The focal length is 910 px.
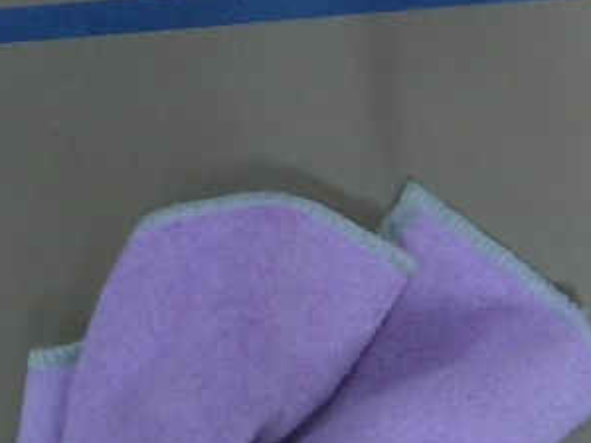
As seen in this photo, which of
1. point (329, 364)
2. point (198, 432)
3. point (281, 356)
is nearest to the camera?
point (198, 432)

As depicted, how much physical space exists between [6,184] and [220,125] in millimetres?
65

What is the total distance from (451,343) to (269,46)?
9.9cm

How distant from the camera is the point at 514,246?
270 millimetres

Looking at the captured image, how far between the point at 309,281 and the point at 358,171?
0.037 metres

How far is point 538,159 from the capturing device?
266mm

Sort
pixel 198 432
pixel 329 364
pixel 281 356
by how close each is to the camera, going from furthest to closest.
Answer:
pixel 329 364 > pixel 281 356 > pixel 198 432

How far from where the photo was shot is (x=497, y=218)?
26.9cm

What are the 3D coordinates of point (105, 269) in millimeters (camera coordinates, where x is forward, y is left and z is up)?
(267, 56, -14)

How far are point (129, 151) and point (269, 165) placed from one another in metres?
0.041

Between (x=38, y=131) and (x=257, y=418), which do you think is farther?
(x=38, y=131)

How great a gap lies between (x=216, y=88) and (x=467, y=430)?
4.43 inches

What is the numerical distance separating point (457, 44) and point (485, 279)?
0.221 ft

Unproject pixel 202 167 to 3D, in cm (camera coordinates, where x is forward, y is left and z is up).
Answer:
(26.3, 2.7, 1.6)

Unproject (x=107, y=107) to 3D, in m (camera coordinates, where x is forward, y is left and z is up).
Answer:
(0.258, 0.054, 0.033)

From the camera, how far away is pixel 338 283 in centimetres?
25.2

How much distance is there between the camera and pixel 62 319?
0.269 m

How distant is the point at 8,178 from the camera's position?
0.855ft

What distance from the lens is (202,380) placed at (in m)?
0.215

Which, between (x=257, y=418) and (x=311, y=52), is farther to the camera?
(x=311, y=52)

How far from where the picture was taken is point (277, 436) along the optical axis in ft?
0.779

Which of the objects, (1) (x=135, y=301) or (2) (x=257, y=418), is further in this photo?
(1) (x=135, y=301)

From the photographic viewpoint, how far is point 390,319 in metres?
0.270
